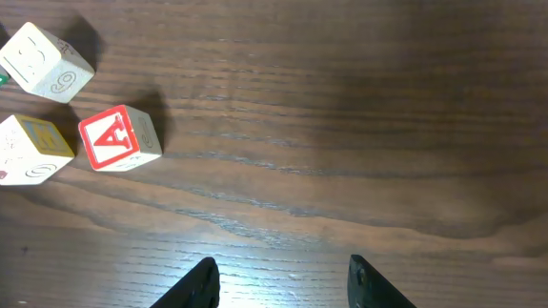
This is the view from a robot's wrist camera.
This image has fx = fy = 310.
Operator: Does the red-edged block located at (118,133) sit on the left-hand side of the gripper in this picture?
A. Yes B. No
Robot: A
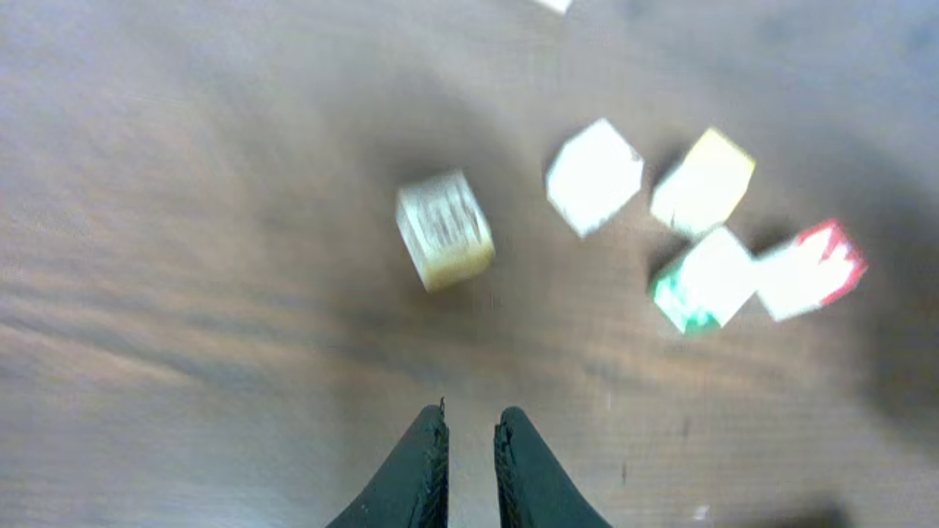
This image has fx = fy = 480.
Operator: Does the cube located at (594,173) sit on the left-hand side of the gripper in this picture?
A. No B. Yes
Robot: A
